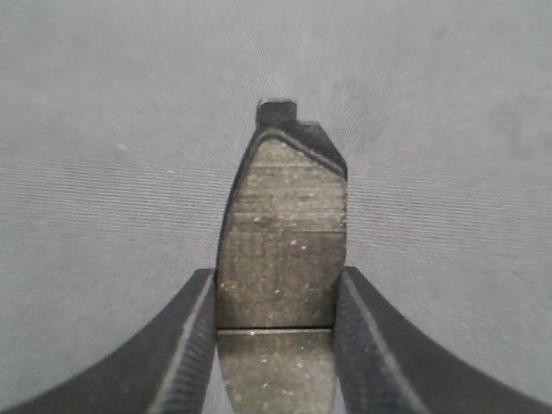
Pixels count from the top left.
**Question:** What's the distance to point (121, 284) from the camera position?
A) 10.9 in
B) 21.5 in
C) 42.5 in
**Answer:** A

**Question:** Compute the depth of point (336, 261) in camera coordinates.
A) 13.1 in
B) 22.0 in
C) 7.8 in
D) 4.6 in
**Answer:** D

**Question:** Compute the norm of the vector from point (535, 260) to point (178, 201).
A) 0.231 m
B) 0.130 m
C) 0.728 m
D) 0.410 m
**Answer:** A

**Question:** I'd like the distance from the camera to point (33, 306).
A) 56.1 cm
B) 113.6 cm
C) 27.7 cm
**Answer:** C

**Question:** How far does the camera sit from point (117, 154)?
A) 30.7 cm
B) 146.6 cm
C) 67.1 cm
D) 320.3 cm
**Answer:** A

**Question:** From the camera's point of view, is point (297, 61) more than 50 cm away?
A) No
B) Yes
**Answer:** A

